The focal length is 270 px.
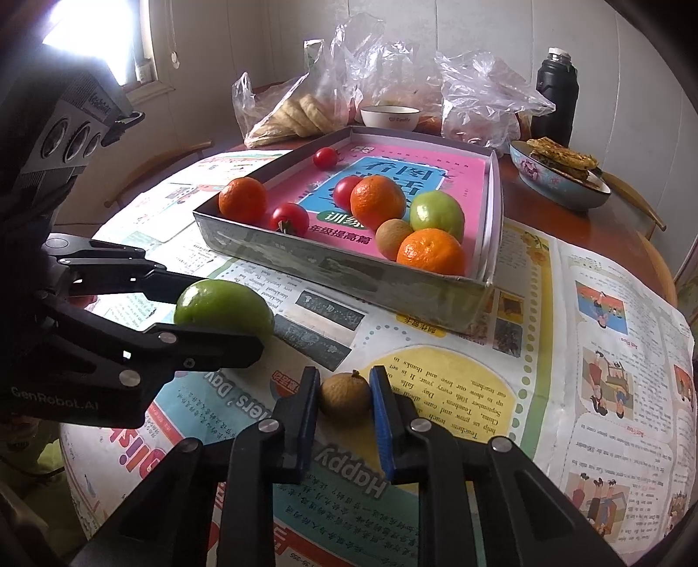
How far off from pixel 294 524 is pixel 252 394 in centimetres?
6.9

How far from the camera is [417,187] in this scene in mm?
249

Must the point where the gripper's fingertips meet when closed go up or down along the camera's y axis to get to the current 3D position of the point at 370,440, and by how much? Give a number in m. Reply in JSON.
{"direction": "down", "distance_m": 0.024}

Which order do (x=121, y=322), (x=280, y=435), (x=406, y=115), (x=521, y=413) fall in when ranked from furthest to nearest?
(x=406, y=115)
(x=121, y=322)
(x=521, y=413)
(x=280, y=435)

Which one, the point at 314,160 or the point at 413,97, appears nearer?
the point at 314,160

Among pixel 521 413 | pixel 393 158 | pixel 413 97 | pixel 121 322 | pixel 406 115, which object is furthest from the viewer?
pixel 413 97

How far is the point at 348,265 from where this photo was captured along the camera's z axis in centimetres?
14.3

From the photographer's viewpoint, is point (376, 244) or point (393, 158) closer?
point (376, 244)

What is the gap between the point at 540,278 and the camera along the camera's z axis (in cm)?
17.3

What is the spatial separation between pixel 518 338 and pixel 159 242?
1.109ft

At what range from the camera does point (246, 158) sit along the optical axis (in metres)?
0.403

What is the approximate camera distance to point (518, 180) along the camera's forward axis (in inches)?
12.16

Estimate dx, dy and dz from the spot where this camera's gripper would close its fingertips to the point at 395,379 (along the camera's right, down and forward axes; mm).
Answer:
(23, 1, 1)

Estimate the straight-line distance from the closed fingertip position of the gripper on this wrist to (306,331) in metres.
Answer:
0.040

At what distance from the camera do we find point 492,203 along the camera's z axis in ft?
0.674

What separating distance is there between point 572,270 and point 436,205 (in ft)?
0.509

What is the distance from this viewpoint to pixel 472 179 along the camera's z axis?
270 mm

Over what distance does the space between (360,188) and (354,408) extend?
145 mm

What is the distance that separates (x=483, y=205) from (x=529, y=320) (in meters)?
0.131

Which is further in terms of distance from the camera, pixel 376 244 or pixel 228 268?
pixel 228 268

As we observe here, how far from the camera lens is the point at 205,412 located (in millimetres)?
119

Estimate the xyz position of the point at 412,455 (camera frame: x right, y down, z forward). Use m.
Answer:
(0.020, 0.045, 0.070)

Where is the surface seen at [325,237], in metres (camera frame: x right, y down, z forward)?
(-0.015, -0.051, 0.196)

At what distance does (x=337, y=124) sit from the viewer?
0.433 m

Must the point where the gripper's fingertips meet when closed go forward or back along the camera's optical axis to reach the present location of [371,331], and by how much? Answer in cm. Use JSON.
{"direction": "forward", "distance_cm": 2.1}

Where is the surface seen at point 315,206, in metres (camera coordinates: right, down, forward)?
(-0.028, -0.089, 0.231)

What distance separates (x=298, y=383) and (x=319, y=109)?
0.503 metres
